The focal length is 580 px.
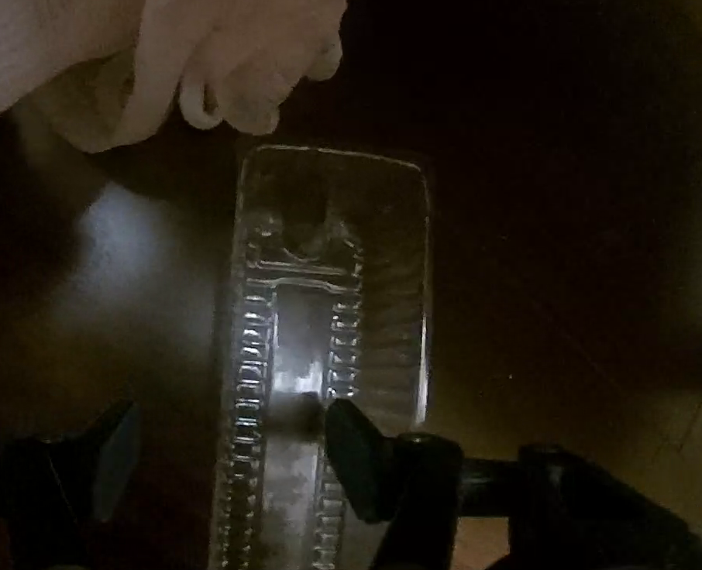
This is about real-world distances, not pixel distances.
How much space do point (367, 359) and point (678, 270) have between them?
16.4 centimetres

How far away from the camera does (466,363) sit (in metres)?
0.206

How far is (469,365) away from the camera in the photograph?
207 mm

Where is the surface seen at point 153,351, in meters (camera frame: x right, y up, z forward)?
(-0.062, -0.021, 0.176)

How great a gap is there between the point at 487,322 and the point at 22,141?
17.9 cm

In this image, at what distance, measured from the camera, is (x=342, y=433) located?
0.402 feet

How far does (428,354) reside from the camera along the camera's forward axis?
20.1cm

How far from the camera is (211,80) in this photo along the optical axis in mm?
155

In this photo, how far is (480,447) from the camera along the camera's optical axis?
0.674 feet

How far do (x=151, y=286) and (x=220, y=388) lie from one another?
4.0cm

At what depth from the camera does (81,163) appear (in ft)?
0.571

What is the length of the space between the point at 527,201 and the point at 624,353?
80mm

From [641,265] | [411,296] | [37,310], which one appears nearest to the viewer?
[37,310]

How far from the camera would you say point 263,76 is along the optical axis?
0.161m

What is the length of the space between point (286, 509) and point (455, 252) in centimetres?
10.8

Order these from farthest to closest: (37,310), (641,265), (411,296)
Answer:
(641,265)
(411,296)
(37,310)

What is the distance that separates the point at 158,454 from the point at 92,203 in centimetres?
8.6

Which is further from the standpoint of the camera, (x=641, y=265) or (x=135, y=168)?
(x=641, y=265)

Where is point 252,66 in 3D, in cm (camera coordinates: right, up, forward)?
(-2.7, 6.4, 15.7)

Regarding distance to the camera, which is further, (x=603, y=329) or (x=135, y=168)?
(x=603, y=329)

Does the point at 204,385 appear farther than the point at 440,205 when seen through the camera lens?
No

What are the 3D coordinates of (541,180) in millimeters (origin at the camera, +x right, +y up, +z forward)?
(79, 42, 225)

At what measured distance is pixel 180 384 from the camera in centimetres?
17.7
